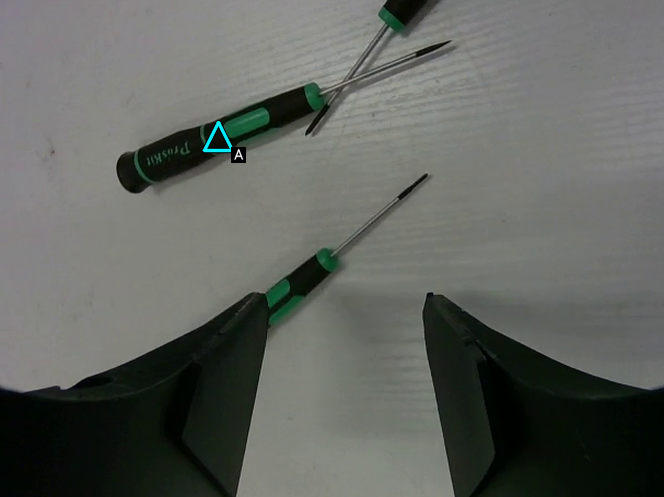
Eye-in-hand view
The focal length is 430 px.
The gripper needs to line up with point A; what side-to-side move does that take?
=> left 50 millimeters
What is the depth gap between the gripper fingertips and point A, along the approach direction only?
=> 59 millimeters
